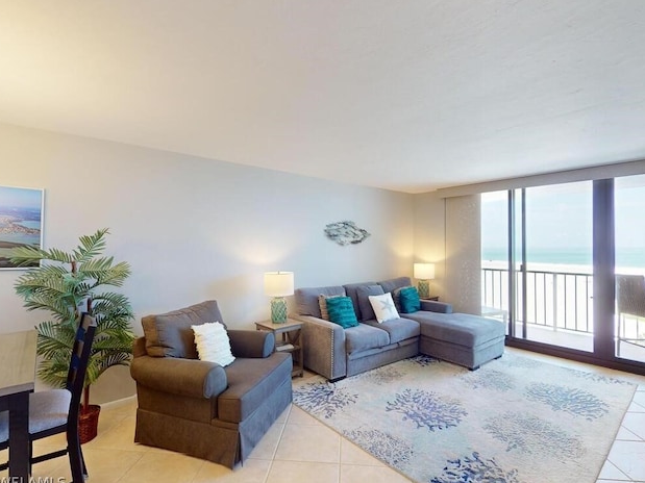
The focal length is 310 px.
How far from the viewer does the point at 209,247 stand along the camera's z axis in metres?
3.34

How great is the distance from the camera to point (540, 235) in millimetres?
4415

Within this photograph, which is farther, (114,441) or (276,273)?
(276,273)

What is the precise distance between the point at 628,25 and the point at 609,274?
11.2ft

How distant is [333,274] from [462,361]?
6.34 ft

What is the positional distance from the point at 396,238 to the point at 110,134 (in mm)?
4232

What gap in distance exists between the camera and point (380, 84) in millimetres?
1879

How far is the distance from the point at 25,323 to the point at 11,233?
27.6 inches

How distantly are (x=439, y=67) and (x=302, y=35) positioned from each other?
764mm

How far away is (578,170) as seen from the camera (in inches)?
151

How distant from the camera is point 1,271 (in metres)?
2.33

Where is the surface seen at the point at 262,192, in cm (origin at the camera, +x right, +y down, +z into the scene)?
(-73, -59, 377)

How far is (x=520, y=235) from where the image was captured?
15.0 feet

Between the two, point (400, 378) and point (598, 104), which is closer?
point (598, 104)

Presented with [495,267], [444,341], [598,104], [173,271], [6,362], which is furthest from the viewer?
[495,267]

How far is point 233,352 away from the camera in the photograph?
110 inches

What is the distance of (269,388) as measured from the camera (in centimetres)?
236

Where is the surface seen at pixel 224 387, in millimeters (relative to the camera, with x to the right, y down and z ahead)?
(-653, 975, 2073)

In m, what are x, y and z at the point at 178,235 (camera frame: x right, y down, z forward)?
(-1.45, -0.06, 3.13)

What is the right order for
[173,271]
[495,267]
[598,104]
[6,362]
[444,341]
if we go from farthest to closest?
[495,267], [444,341], [173,271], [598,104], [6,362]

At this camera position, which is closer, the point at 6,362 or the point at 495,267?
the point at 6,362

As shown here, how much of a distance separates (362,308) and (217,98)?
3.14 meters

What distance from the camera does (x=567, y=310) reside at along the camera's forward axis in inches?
189
